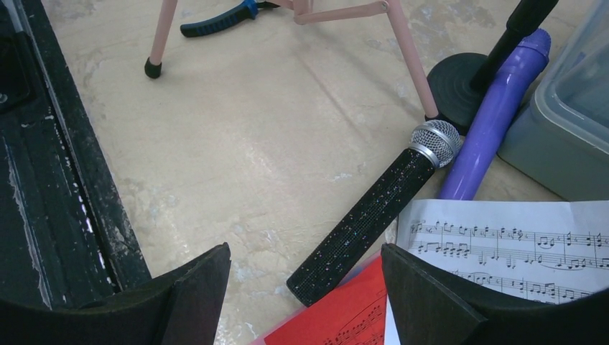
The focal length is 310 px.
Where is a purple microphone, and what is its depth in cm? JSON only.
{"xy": [525, 64], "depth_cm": 31.9}
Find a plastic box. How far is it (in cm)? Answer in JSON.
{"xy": [554, 146], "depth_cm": 26.7}
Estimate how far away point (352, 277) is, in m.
0.31
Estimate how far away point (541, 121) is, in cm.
25.3
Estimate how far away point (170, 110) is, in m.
0.40
